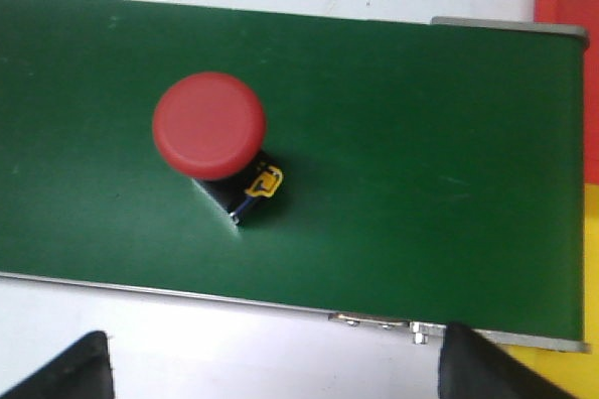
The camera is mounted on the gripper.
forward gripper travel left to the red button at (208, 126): 68 mm
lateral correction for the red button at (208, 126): Left
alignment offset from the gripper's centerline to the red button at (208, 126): 25 mm to the left / 45 mm up
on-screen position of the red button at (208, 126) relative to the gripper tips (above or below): Above
